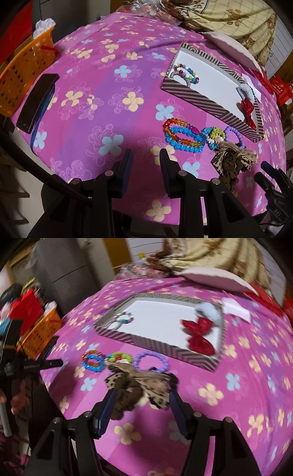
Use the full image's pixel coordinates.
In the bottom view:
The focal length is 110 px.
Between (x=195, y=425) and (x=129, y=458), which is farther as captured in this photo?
(x=129, y=458)

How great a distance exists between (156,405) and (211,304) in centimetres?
29.1

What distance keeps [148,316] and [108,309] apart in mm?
204

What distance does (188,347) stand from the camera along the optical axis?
224mm

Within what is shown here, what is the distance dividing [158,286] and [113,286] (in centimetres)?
38.1

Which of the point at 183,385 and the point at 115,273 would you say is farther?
the point at 115,273

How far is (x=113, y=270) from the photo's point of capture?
110.1 centimetres

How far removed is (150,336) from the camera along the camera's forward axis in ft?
0.875

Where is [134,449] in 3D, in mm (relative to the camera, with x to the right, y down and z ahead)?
(-11, 132, 136)

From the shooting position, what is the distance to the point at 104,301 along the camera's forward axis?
0.514 m

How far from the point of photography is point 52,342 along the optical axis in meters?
0.381

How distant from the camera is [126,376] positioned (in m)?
0.184

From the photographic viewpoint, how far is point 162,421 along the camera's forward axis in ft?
0.510

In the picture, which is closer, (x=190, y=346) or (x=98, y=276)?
(x=190, y=346)

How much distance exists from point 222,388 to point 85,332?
426 mm

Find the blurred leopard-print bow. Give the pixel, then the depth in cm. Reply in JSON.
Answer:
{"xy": [156, 385], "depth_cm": 15.0}

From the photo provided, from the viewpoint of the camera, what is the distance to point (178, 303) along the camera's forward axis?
1.066 feet

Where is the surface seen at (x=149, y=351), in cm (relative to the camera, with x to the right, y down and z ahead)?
(1.7, -2.4, 23.1)
